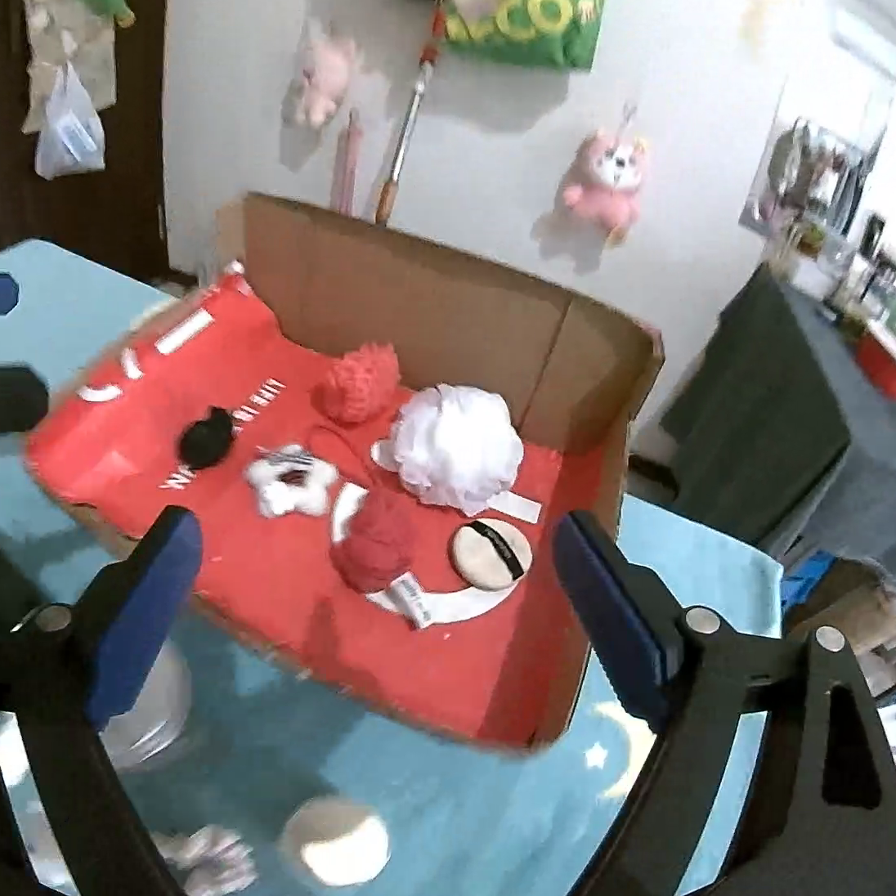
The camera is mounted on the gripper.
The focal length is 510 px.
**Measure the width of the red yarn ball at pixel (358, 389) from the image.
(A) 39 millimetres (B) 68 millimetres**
(B) 68 millimetres

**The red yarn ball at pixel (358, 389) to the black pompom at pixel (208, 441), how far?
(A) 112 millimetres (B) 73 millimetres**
(A) 112 millimetres

